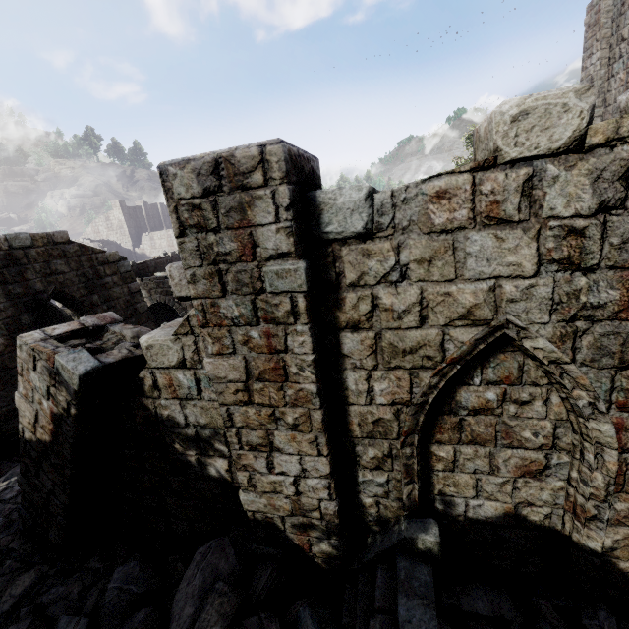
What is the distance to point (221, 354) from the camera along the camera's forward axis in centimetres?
354

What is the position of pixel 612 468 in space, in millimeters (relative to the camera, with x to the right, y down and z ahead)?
(3027, 1561, 3191)

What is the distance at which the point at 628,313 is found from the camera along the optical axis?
2.74m

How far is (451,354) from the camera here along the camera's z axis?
10.6 feet

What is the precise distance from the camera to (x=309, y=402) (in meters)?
3.46

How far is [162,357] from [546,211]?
4.50 metres

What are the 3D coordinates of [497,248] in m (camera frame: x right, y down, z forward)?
(1.65, -0.60, 2.83)

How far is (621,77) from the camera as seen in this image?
1158 cm

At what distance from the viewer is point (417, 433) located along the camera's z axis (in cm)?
369

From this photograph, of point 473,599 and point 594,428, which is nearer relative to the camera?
point 594,428

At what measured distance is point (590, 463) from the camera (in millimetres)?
3318

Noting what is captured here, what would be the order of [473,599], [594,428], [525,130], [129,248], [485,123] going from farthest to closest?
[129,248], [473,599], [594,428], [485,123], [525,130]

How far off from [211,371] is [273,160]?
2329mm

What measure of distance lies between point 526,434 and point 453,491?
1.23 meters

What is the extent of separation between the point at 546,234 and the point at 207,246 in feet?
10.2

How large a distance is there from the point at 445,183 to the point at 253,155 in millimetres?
1708

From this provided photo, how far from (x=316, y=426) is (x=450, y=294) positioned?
2.01m

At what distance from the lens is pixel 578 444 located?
343 cm

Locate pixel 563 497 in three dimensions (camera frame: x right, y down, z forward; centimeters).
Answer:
(297, 219, 375)

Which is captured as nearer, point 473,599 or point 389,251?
point 389,251

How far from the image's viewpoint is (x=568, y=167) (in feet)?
8.27

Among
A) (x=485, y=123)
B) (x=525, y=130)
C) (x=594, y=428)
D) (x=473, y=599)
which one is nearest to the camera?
(x=525, y=130)

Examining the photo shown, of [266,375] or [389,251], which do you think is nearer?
[389,251]
